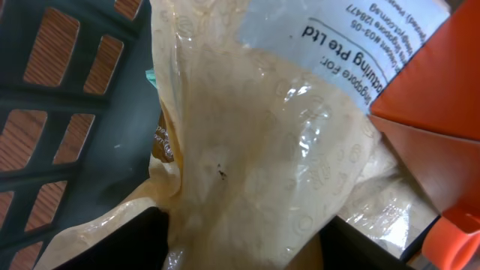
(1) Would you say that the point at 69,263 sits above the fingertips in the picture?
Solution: no
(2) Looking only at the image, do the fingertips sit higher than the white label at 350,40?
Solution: no
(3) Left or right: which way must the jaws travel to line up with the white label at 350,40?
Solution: right
